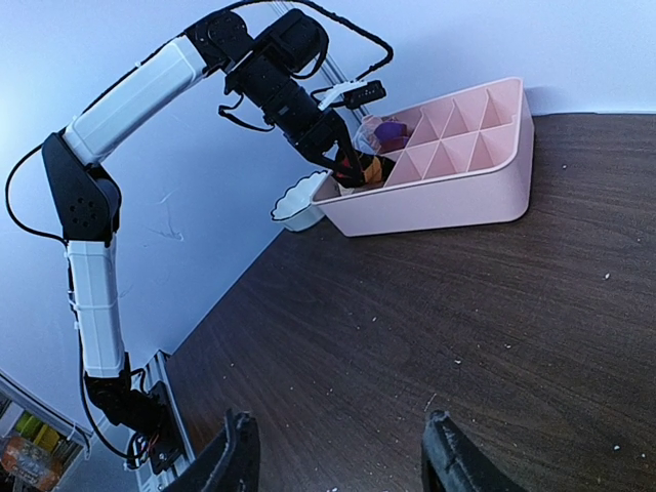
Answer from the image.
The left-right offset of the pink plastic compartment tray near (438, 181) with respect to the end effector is 4 in to the right.
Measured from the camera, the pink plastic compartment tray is 14 in away.
